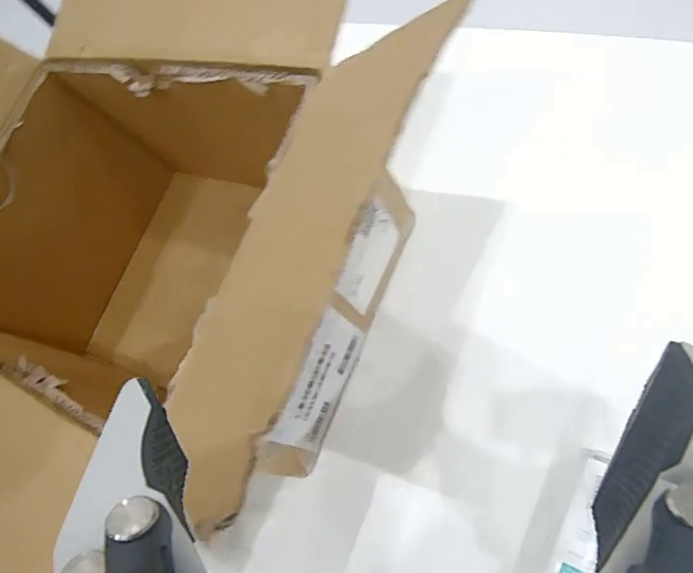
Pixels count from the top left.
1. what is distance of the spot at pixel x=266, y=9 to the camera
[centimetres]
It's roughly 33.0 centimetres from the lens.
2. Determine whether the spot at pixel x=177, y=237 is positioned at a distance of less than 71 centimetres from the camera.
Yes
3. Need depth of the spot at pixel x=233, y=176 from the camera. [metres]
The spot at pixel x=233, y=176 sits about 0.522 metres away.
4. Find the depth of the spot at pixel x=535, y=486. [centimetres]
30.6 centimetres or so.
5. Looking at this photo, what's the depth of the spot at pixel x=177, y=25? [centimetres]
It's 37.4 centimetres away.
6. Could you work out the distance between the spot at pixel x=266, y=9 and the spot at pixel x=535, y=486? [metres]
Close to 0.353 metres.
